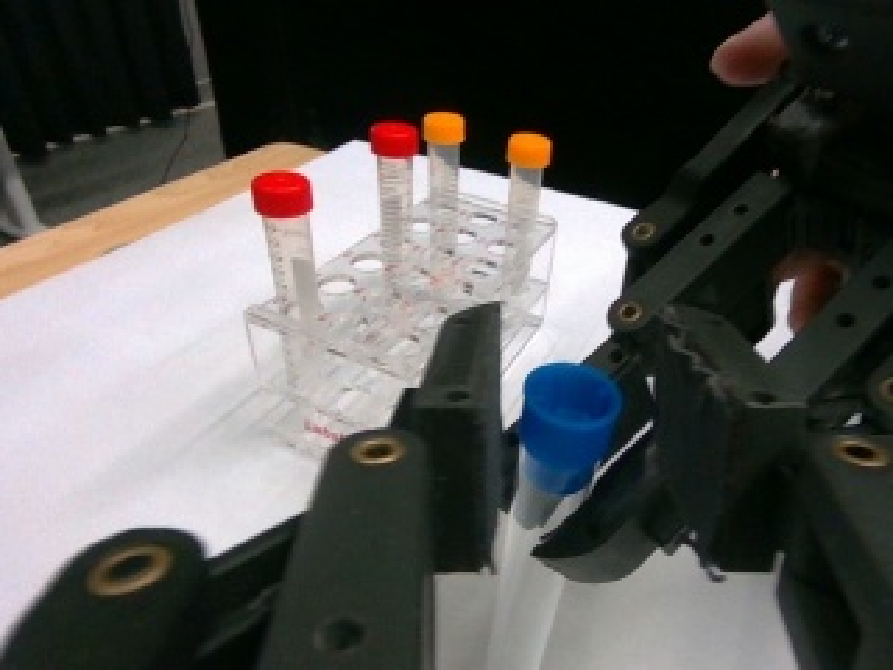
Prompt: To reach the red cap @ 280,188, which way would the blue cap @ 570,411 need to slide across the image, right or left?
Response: left

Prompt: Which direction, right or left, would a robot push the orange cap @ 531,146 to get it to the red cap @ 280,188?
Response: left

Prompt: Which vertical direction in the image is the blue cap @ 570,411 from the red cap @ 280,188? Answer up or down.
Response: down

